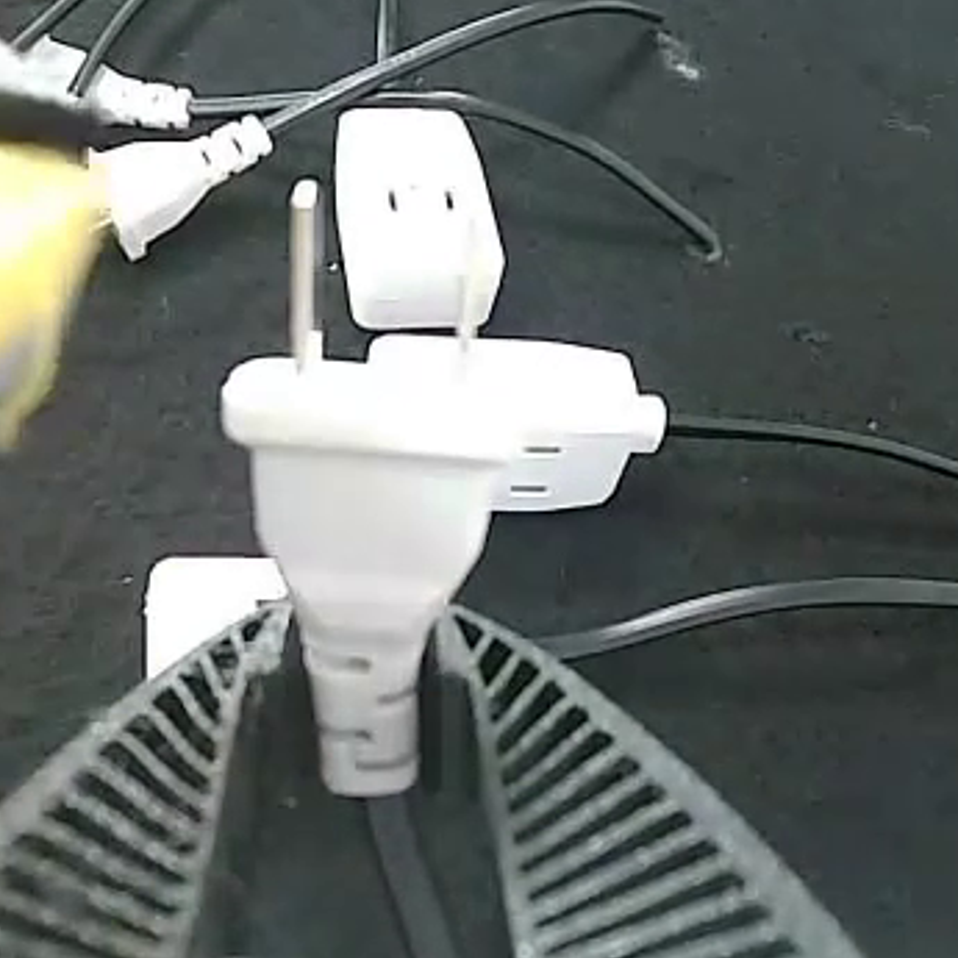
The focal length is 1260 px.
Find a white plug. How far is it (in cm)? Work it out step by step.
Location: (376, 462)
Endpoints: (254, 466), (485, 536)
Size in pixels = √((485 − 254)² + (536 − 466)²) = 241 px
True size ≈ 2.1 cm
Depth = focal length × true size / size in pixels = 1260 × 2.1 / 241 = 11.0 cm
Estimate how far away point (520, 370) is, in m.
0.23
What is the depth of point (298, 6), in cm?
31.2
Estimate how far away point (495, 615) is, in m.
0.23
